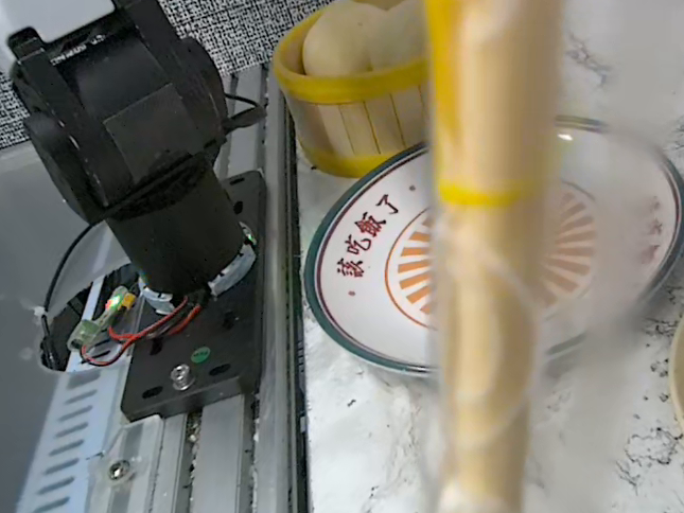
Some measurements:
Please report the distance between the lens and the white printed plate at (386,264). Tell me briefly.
The distance between the lens and the white printed plate at (386,264) is 16.0 inches.
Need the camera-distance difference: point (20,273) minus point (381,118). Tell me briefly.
The depth gap between point (381,118) and the farther point (20,273) is 3.2 inches.
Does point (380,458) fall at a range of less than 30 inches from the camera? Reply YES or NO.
YES.
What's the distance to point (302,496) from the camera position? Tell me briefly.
The distance between the lens and point (302,496) is 12.5 inches.
